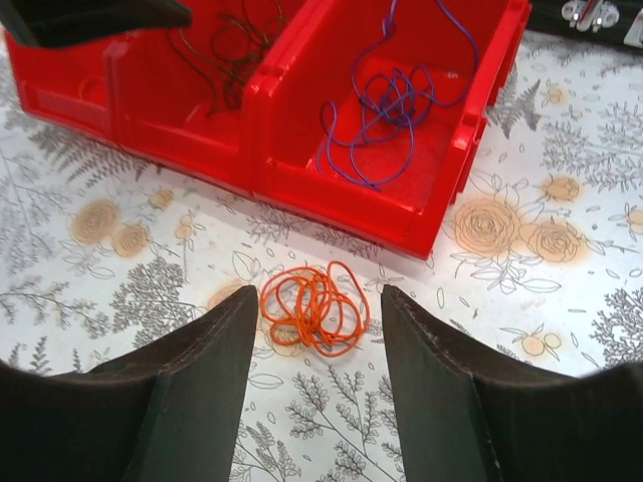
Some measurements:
point 163,70 distance from viewpoint (centimetres)	29
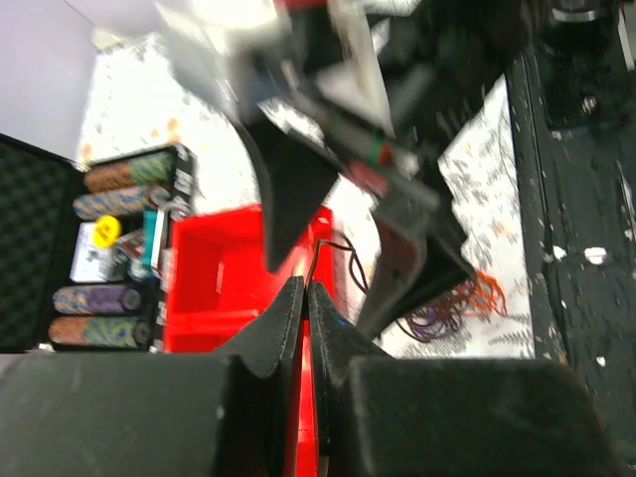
point 197,107 distance from viewpoint (centimetres)	60
